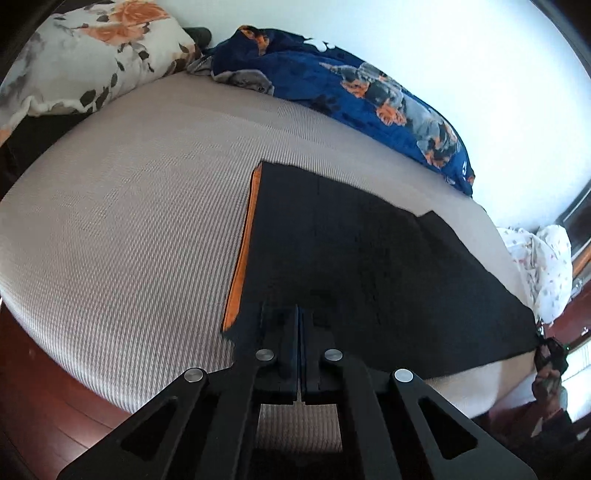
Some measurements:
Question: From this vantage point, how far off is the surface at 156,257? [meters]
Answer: 0.139

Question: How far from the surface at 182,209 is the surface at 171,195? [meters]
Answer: 0.020

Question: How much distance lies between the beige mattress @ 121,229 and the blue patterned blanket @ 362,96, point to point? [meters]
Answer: 0.504

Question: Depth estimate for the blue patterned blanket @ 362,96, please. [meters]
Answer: 0.402

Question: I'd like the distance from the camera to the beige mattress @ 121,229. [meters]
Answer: 0.137

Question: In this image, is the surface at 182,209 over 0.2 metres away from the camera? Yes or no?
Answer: no

